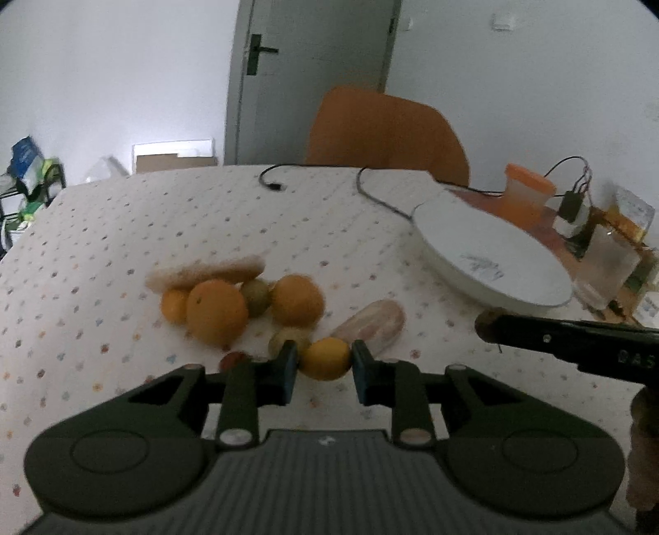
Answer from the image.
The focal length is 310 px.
Measured in 3D, the distance from the small yellow-orange citrus at (325, 358) to pixel (431, 198) is 0.423 m.
The camera is separated from pixel (431, 198) by 0.484 m.
The actual distance between pixel (467, 197) and the tabletop at (123, 231) is close to 0.591 m.
Relative to the camera, the small yellow-orange citrus at (325, 358) sits at a depth of 0.138 m.
Of pixel (256, 329) and pixel (507, 392), the more distant from the viewpoint is pixel (256, 329).
In terms of distance to the camera, between the tabletop at (123, 231) and pixel (382, 44) the larger belongs to pixel (382, 44).
